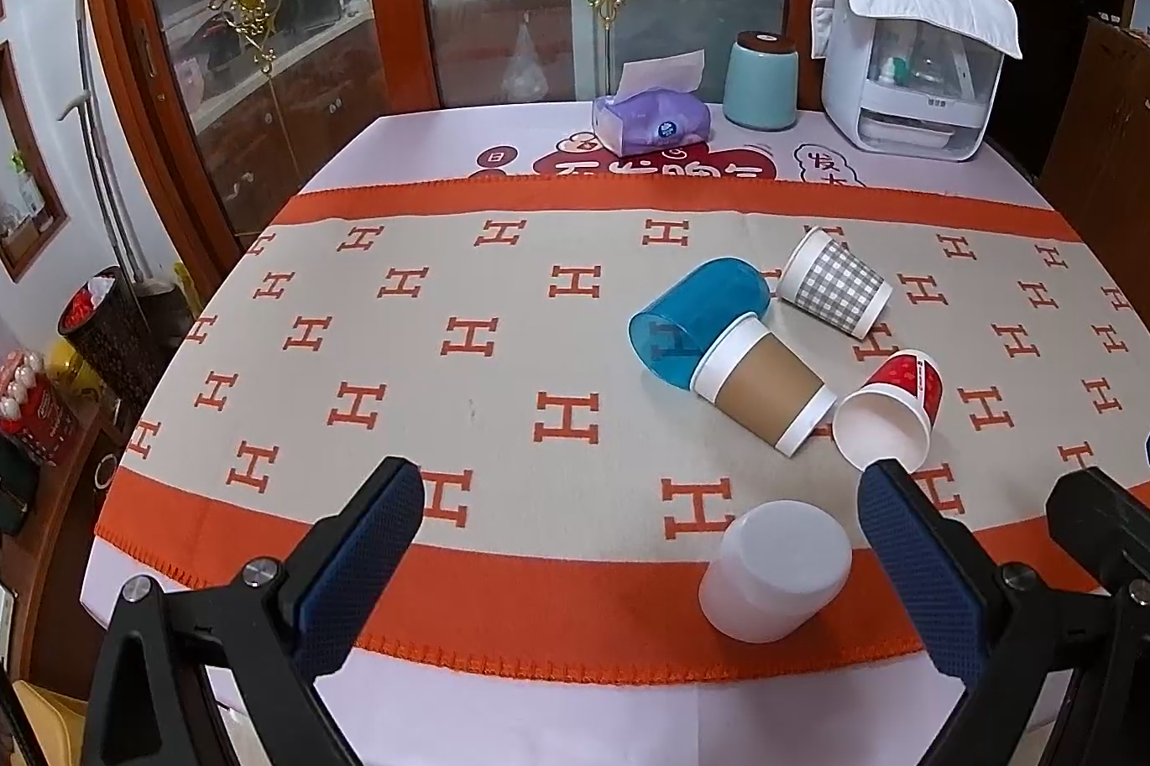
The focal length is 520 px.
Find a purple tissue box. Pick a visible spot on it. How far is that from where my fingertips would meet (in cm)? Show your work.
Where the fingertips would meet: at (633, 452), depth ≈ 13.1 cm
Purple tissue box: at (648, 121), depth ≈ 63.4 cm
Forward = object depth − fingertip depth = 63.4 − 13.1 = 50.3 cm
Right of the fingertips ≈ 1.8 cm
Down from the fingertips ≈ -28.8 cm
Straight-line distance = √(forward² + right² + down²) = √(50.3² + 1.8² + (-28.8)²) = 58.0 cm
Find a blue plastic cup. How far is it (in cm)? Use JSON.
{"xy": [676, 329], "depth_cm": 35.7}
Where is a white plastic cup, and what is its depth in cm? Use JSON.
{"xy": [784, 560], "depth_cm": 20.5}
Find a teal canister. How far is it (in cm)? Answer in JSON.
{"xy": [760, 75], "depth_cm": 66.5}
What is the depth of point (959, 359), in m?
0.402
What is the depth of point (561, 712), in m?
0.222
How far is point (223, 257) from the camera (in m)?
1.046
